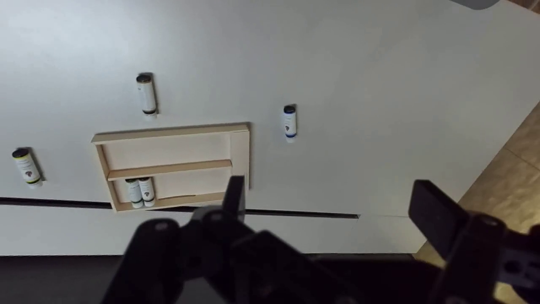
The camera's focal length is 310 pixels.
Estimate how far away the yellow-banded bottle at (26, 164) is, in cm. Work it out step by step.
Physical span ≈ 8.2 cm
Edge pixels: (18, 148), (37, 187)
Apparent span = √((37 − 18)² + (187 − 148)²) = 43 px
Distance from the camera = focal length × physical span / apparent span = 310 × 8.2 / 43 = 59.1 cm
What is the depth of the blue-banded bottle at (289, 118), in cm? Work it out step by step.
Physical span ≈ 8.4 cm
Edge pixels: (289, 104), (290, 142)
Apparent span = √((290 − 289)² + (142 − 104)²) = 38 px
Distance from the camera = focal length × physical span / apparent span = 310 × 8.4 / 38 = 68.5 cm
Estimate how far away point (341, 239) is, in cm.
96.3
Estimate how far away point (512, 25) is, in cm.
66.2
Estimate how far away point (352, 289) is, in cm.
7.3
